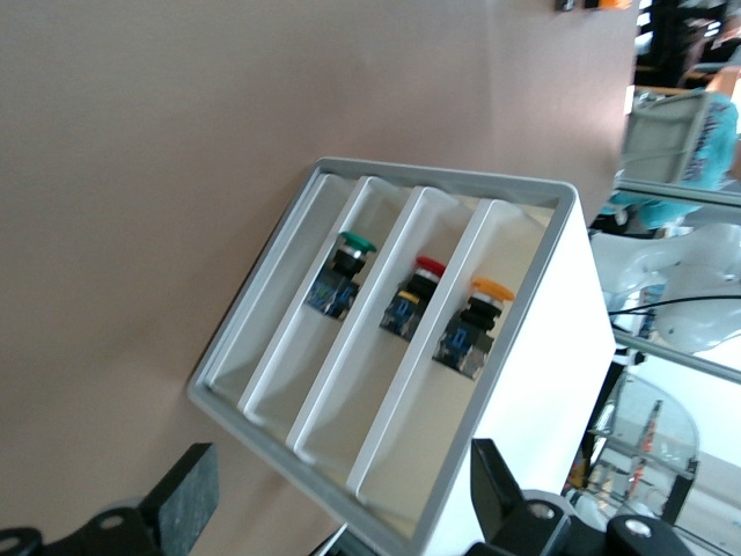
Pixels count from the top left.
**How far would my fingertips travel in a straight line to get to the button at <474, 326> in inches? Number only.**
8.5

